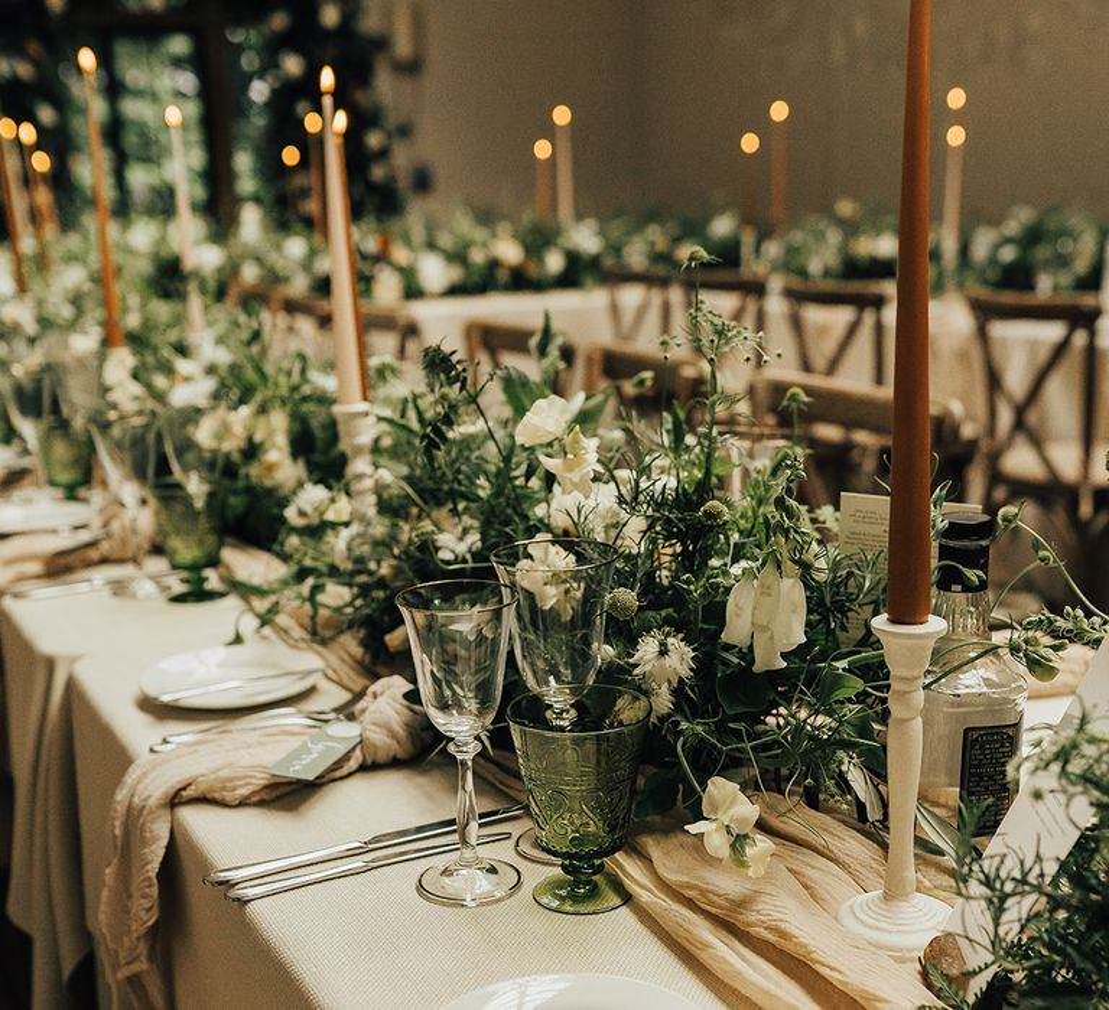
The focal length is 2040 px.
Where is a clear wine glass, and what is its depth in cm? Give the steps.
Pixel: (461, 712)
Edge pixels: (458, 579), (470, 905)
Size in the image = sqrt((470 - 458)^2 + (905 - 579)^2) = 326 px
Actual size ≈ 20.2 cm
Distance = focal length * actual size / size in the image = 2040 * 20.2 / 326 = 126.4 cm
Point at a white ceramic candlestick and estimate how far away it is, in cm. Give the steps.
Pixel: (903, 756)
Edge pixels: (894, 955), (909, 626)
Size in the image = sqrt((909 - 894)^2 + (955 - 626)^2) = 329 px
Actual size ≈ 18.9 cm
Distance = focal length * actual size / size in the image = 2040 * 18.9 / 329 = 117.2 cm
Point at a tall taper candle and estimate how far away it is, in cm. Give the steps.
Pixel: (340, 257)
Edge pixels: (325, 67), (351, 401)
Size in the image = sqrt((351 - 325)^2 + (401 - 67)^2) = 335 px
Actual size ≈ 27.8 cm
Distance = focal length * actual size / size in the image = 2040 * 27.8 / 335 = 169.3 cm
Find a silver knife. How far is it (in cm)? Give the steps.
Pixel: (351, 847)
Edge pixels: (204, 882), (524, 807)
Size in the image = sqrt((524 - 204)^2 + (882 - 807)^2) = 329 px
Actual size ≈ 21.2 cm
Distance = focal length * actual size / size in the image = 2040 * 21.2 / 329 = 131.5 cm
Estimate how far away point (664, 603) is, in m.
1.362
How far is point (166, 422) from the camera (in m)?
1.925
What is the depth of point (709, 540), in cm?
135.7
